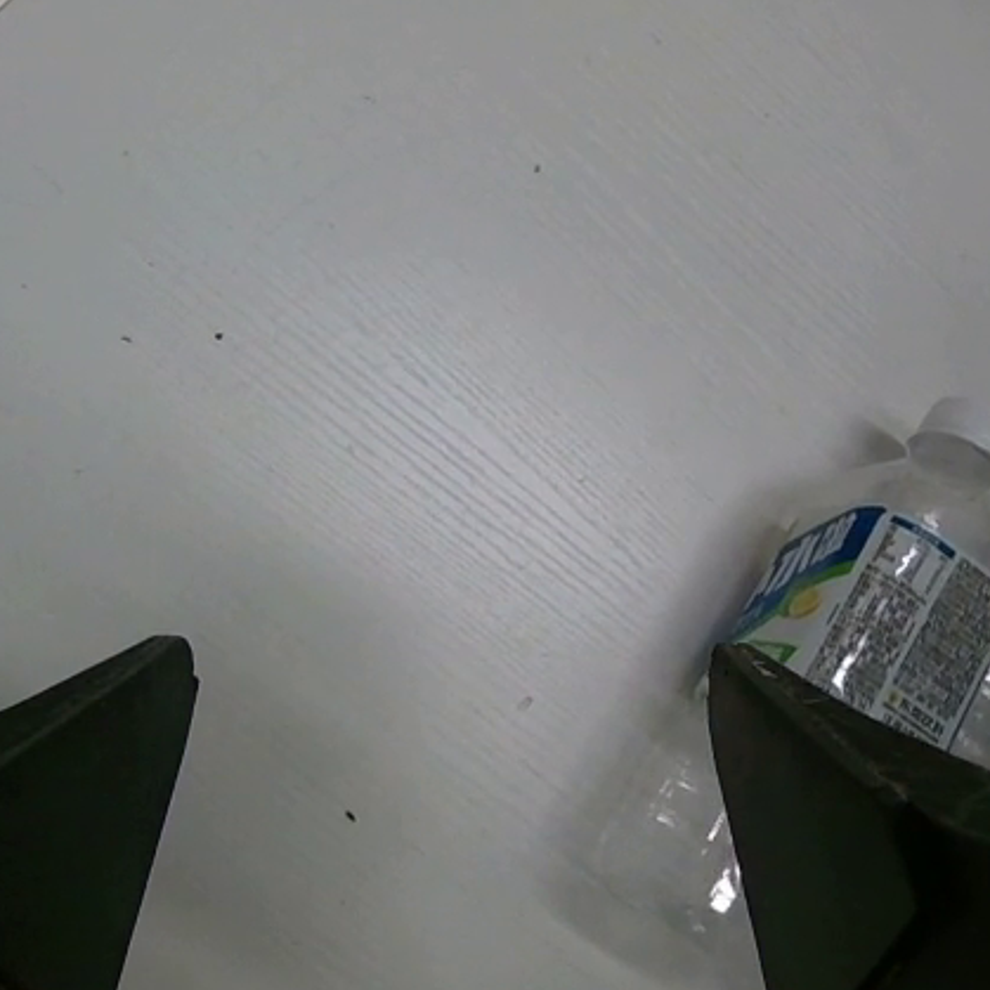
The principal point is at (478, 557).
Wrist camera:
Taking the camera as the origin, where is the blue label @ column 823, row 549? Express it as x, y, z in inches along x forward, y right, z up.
(11.2, 4.2, 0.1)
